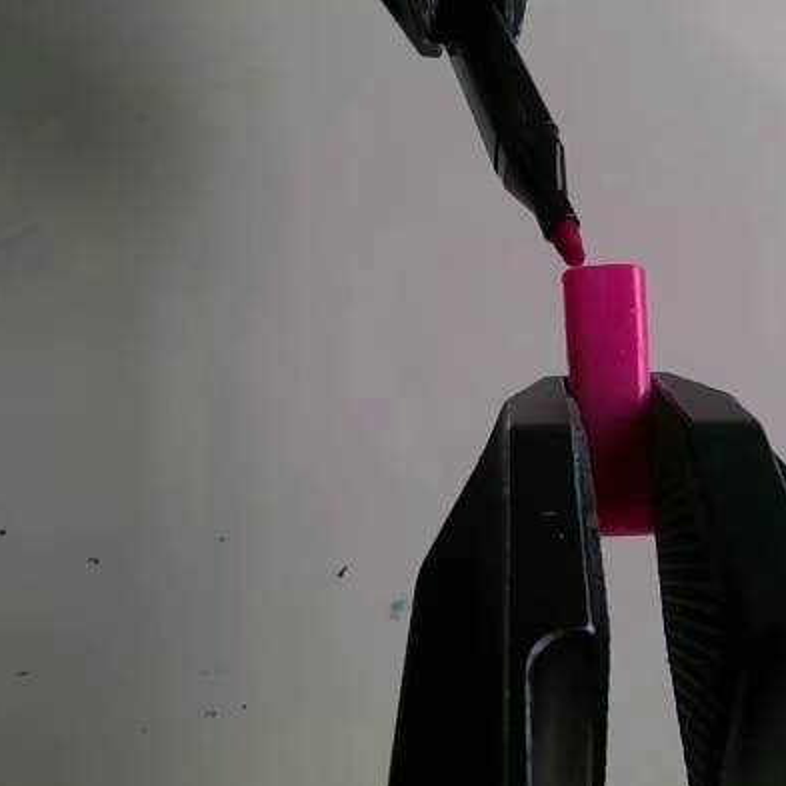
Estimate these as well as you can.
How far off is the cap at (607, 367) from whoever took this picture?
approximately 9.5 cm
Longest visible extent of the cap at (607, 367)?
approximately 3.3 cm
